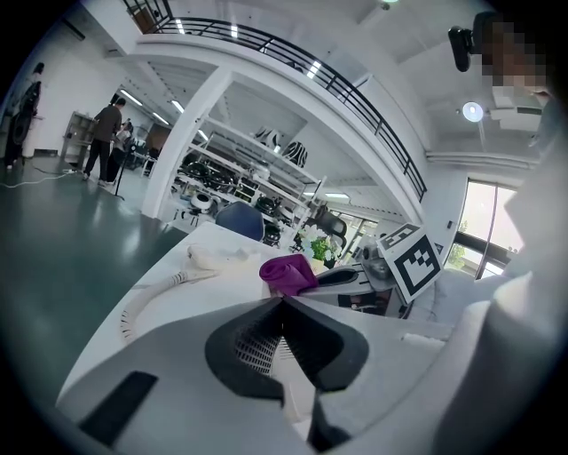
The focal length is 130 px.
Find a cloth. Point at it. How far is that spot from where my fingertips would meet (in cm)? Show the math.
Where the fingertips would meet: at (291, 289), depth ≈ 11.0 cm
Cloth: at (286, 275), depth ≈ 18.6 cm
Ahead = object depth − fingertip depth = 18.6 − 11.0 = 7.6 cm
Right of the fingertips ≈ -0.2 cm
Down from the fingertips ≈ 1.4 cm
Total distance = √(ahead² + right² + down²) = √(7.6² + (-0.2)² + 1.4²) = 7.7 cm
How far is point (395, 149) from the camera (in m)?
2.177
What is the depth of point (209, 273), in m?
0.254
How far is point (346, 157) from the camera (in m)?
2.439
